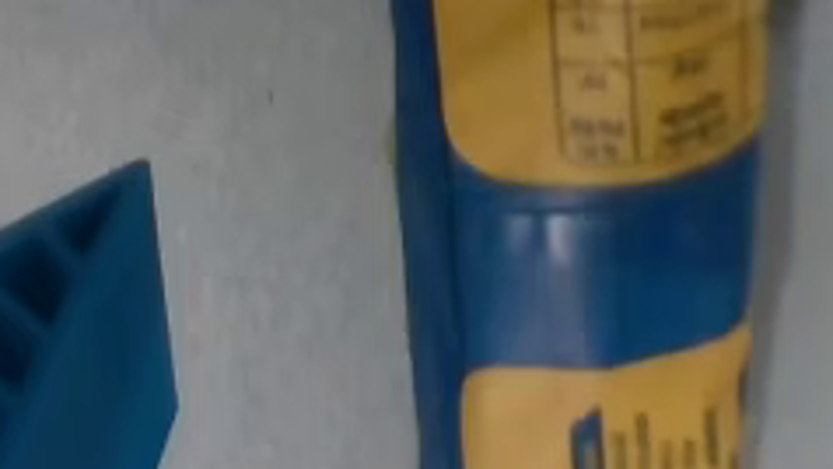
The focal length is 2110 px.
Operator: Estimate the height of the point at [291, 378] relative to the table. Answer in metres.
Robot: 0.000
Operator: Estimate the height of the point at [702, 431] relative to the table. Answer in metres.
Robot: 0.027
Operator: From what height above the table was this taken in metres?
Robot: 0.217
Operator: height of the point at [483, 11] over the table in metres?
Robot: 0.027
